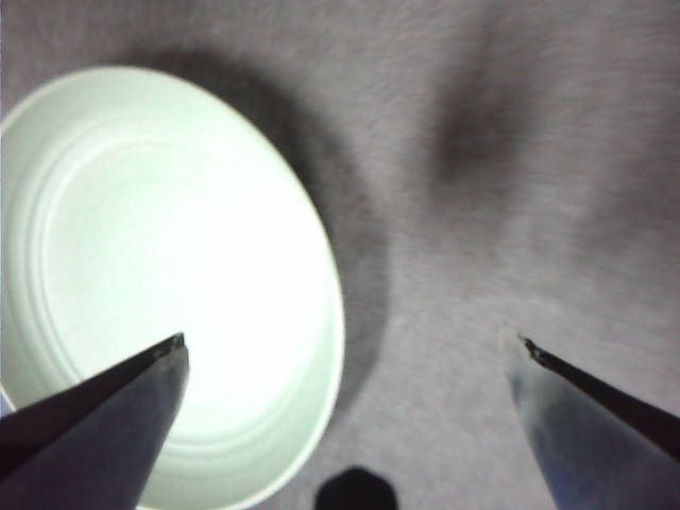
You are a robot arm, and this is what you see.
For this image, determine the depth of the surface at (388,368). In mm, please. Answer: roughly 203 millimetres
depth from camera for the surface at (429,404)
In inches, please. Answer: roughly 7.9 inches
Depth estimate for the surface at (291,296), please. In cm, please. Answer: roughly 20.7 centimetres
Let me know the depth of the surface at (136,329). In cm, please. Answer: roughly 23.6 centimetres
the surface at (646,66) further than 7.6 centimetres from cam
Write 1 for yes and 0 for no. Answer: 1
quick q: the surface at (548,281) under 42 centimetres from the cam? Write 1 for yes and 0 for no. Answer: 1
